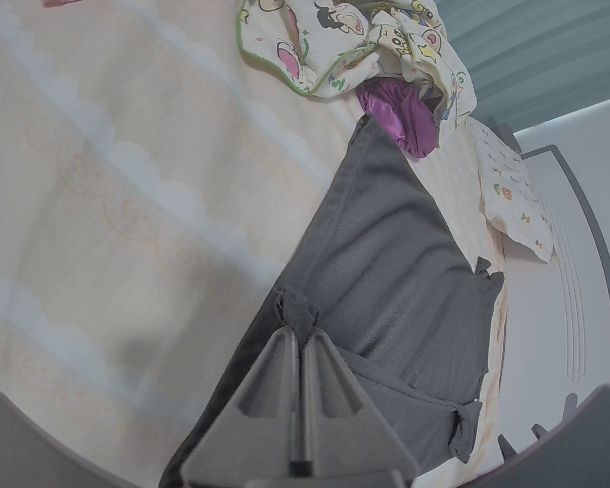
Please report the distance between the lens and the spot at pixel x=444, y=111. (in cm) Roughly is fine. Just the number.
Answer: 19
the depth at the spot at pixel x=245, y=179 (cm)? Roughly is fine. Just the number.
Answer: 11
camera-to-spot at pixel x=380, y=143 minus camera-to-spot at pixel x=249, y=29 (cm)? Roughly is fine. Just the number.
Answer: 7
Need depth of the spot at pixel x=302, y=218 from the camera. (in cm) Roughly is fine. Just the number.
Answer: 13
